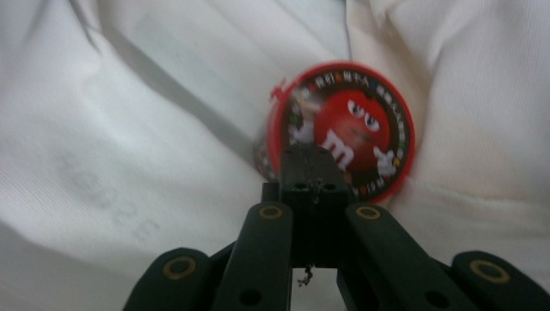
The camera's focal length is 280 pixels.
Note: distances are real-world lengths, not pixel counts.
I'd like to know the distance between pixel (x=79, y=157) and pixel (x=81, y=230). Tell me briefly.
Answer:
About 3.3 cm.
depth of pixel (x=81, y=230)
Answer in a sentence.
Answer:
Its depth is about 12.2 cm.
What distance separates pixel (x=79, y=157) from the camera? Answer in a sentence.
Answer:
I'd say 12.8 cm.
